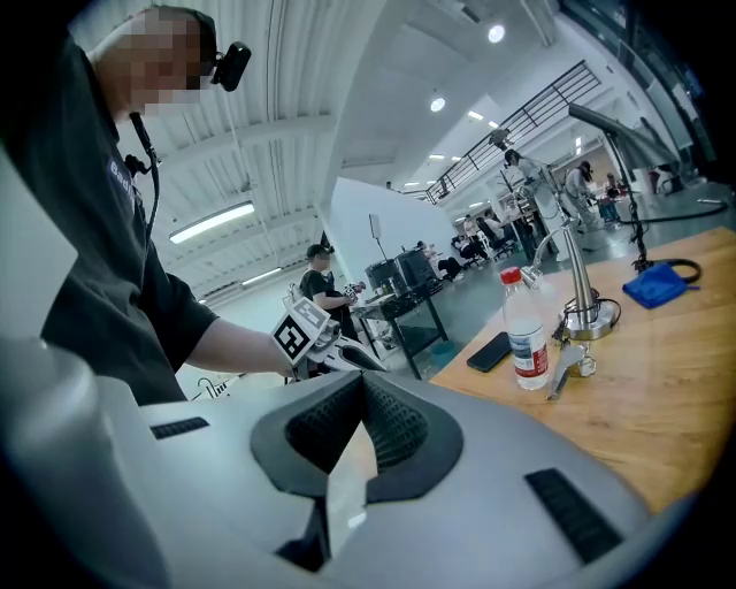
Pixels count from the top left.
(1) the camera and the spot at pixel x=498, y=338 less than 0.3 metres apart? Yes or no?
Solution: no
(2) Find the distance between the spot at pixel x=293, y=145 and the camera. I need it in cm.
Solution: 163.8 centimetres
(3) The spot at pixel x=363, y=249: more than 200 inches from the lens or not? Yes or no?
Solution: no
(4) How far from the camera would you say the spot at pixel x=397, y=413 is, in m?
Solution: 0.072 metres
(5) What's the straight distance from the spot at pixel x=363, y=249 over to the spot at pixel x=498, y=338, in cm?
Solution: 287.0 centimetres
